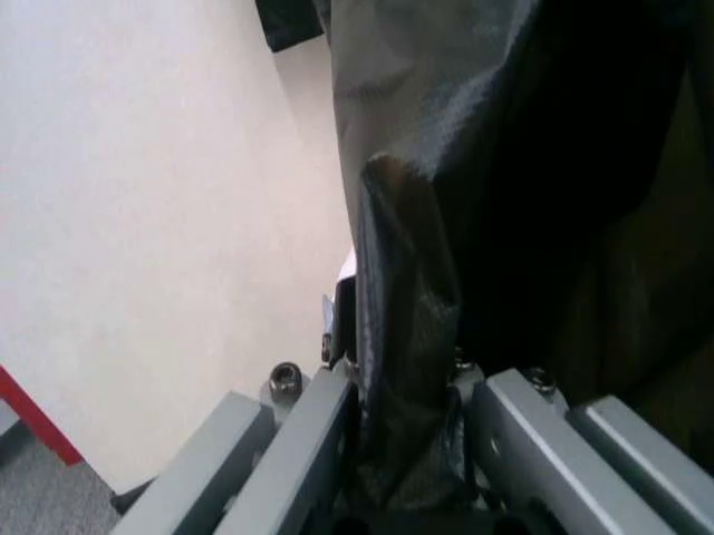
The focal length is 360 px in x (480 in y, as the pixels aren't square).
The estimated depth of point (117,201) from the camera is 37 centimetres.
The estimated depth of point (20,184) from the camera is 34 centimetres.
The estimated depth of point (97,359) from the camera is 43 centimetres.
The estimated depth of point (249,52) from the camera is 35 centimetres.
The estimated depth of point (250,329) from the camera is 47 centimetres.
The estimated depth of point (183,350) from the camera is 46 centimetres.
